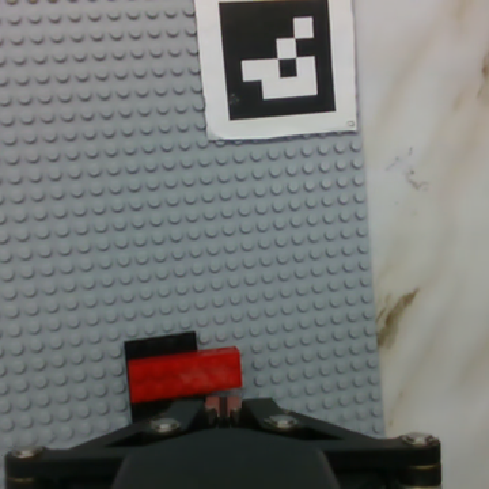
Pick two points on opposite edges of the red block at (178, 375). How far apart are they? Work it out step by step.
True size ≈ 4.9 cm
Endpoints: (129, 381), (241, 368)
Size in pixels = √((241 - 129)² + (381 - 368)²) = 113 px
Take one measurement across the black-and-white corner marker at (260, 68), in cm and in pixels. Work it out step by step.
True size ≈ 7.0 cm
Endpoints: (202, 70), (354, 65)
Size in pixels = √((354 - 202)² + (70 - 65)²) = 152 px
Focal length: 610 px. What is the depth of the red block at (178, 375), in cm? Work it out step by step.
Depth = focal length × true size / size in pixels = 610 × 4.9 / 113 = 26.5 cm
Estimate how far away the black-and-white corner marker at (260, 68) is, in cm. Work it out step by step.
Depth = focal length × true size / size in pixels = 610 × 7.0 / 152 = 28.1 cm
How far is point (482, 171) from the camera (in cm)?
30.4
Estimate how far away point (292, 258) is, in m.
0.286
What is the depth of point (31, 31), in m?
0.253
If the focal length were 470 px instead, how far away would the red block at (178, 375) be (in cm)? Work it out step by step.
Depth = focal length × true size / size in pixels = 470 × 4.9 / 113 = 20.4 cm
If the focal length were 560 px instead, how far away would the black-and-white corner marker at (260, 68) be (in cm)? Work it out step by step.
Depth = focal length × true size / size in pixels = 560 × 7.0 / 152 = 25.8 cm
